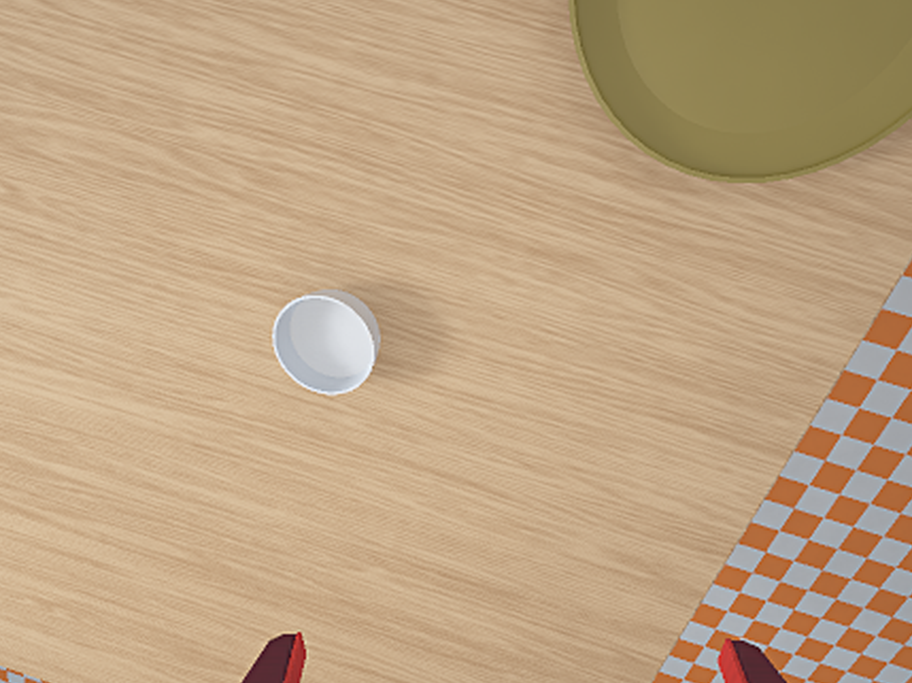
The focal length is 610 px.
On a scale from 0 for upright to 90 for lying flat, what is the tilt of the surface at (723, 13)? 90°.
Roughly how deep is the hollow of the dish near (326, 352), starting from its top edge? 13 mm.
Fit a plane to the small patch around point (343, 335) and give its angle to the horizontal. 0°.
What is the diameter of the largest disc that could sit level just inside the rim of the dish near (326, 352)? 48 mm.
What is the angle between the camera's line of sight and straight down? 24°.
